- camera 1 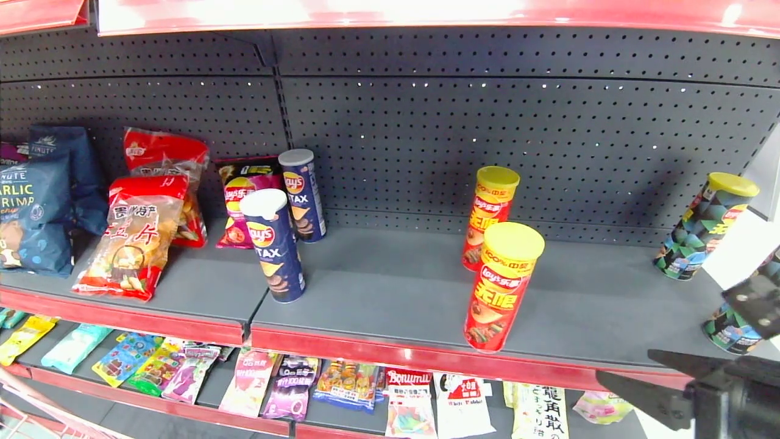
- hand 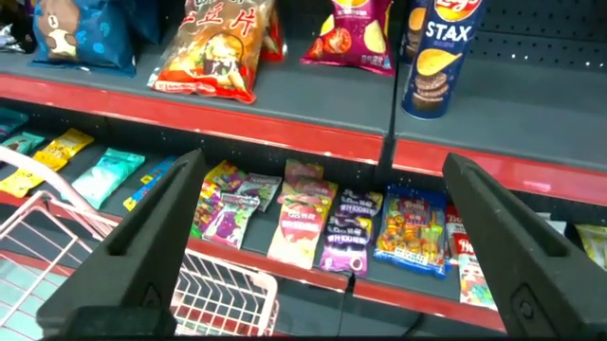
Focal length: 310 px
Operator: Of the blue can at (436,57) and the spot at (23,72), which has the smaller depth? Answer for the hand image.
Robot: the blue can at (436,57)
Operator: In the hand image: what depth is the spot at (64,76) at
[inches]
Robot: approx. 21.3 inches
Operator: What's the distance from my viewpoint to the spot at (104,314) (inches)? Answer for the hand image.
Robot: approx. 2.5 inches
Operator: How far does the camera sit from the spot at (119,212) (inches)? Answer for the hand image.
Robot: approx. 33.3 inches
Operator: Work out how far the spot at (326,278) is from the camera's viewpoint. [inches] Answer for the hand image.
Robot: approx. 28.1 inches
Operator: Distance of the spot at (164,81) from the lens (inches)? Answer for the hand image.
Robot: approx. 19.5 inches
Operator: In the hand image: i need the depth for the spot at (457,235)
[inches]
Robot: approx. 29.5 inches
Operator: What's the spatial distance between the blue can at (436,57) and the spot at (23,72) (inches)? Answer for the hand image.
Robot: approx. 26.9 inches
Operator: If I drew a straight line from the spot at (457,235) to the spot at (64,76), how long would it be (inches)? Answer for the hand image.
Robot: approx. 34.4 inches
